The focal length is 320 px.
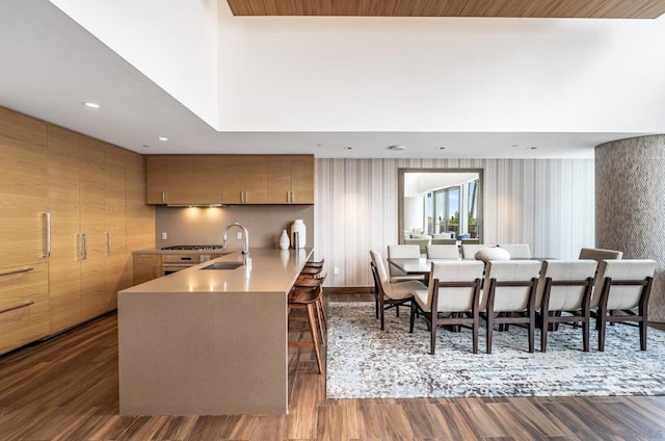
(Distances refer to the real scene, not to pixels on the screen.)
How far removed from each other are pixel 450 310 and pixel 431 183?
319 cm

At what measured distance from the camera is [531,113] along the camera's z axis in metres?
3.58

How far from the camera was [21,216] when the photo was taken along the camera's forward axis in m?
3.00

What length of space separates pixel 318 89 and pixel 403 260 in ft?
7.47

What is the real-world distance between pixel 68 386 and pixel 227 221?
3056 millimetres

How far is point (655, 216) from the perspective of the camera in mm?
3916

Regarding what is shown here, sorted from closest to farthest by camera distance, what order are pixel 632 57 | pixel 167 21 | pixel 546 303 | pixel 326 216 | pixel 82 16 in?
pixel 82 16
pixel 167 21
pixel 546 303
pixel 632 57
pixel 326 216

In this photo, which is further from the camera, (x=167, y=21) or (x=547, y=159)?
(x=547, y=159)

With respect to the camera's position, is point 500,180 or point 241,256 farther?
point 500,180

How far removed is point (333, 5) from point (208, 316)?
3.05 meters

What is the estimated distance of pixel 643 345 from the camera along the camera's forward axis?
312cm

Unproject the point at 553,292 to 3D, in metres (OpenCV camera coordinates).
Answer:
(2.13, 0.70, 3.10)

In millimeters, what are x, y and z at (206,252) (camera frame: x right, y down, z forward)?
(-1787, 449, 4555)

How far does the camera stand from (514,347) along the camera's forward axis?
3166 millimetres

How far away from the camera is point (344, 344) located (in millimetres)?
3260

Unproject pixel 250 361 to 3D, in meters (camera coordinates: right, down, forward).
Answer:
(-0.54, 0.93, 2.12)

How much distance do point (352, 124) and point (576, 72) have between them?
2532mm

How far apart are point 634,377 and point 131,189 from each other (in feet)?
19.6

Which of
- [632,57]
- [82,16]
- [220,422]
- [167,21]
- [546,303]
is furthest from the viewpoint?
[632,57]

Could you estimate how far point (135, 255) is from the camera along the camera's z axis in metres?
4.61

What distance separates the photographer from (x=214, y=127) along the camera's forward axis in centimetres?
348

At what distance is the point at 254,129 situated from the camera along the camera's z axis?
357 centimetres

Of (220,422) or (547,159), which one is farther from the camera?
(547,159)
